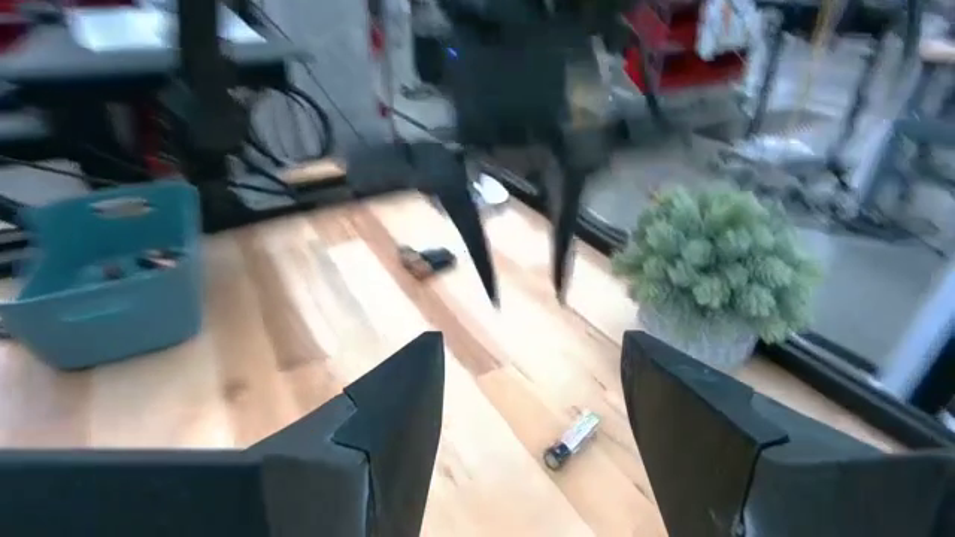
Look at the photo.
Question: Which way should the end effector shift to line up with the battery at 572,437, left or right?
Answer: right

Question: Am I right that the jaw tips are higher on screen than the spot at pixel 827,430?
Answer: yes

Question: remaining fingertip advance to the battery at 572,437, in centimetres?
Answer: 17cm

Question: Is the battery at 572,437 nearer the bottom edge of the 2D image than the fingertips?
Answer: yes

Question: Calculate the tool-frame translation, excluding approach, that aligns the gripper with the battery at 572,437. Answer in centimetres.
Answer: 5cm to the right, 17cm down

